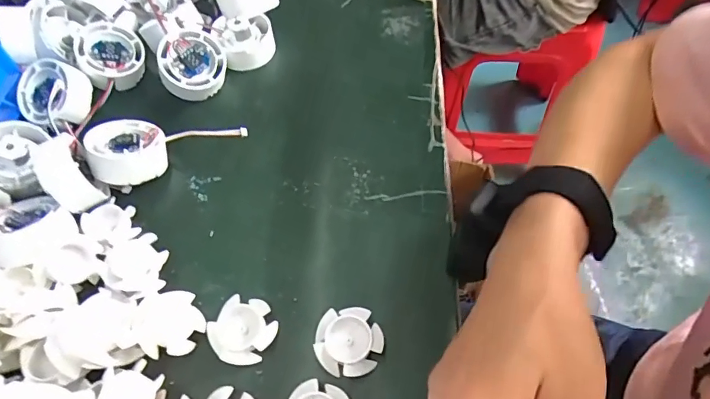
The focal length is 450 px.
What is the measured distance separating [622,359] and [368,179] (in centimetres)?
29.3

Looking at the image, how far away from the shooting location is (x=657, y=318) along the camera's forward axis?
0.98 metres

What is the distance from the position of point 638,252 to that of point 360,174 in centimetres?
101.2

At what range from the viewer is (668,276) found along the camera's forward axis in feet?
3.43

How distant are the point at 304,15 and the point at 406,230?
24.5 centimetres

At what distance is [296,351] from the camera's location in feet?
0.92

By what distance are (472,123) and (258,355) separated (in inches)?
48.33

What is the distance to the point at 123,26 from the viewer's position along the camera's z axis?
0.40 m

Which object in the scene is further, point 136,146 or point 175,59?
point 175,59

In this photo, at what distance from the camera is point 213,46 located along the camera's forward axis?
384 mm

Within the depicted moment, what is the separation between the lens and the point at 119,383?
0.831 feet

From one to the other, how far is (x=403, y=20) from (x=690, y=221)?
41.26 inches

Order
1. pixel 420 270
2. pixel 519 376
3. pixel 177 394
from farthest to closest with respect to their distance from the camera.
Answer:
pixel 420 270
pixel 177 394
pixel 519 376

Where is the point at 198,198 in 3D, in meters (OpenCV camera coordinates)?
(-0.120, 0.000, 0.344)

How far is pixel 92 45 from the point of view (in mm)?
389

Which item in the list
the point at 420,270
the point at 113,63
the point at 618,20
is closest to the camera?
the point at 420,270

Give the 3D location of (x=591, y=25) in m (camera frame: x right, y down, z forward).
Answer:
(0.440, -0.324, 0.846)

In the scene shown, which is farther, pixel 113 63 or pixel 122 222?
pixel 113 63

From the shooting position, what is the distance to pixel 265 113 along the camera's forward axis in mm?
385

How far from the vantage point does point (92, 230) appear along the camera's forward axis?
1.076 ft

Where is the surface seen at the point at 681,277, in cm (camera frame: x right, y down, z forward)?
(74.4, 17.8, 103.8)

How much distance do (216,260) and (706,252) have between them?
47.01 inches

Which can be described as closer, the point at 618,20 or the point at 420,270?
the point at 420,270
